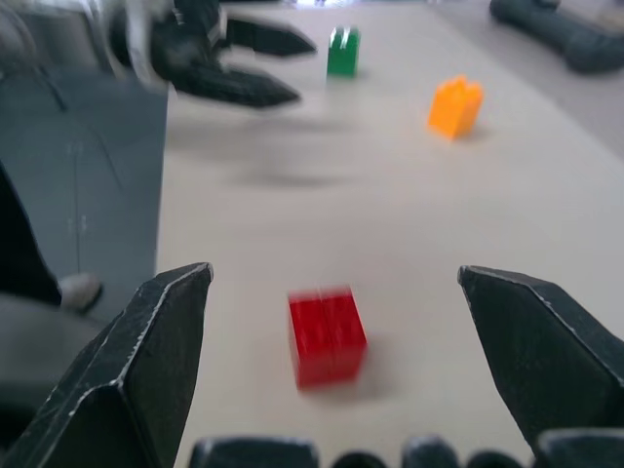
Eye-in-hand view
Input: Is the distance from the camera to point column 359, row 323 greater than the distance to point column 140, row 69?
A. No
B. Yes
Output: A. No
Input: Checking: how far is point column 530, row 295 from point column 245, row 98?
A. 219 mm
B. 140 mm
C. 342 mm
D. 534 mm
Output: A. 219 mm
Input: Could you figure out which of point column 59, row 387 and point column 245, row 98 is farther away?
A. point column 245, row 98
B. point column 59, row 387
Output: A. point column 245, row 98
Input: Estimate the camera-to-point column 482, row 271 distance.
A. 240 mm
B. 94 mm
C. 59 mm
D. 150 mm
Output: B. 94 mm
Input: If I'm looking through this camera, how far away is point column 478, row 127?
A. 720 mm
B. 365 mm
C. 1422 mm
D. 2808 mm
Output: B. 365 mm
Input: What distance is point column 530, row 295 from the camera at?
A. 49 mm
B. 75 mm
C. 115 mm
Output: B. 75 mm
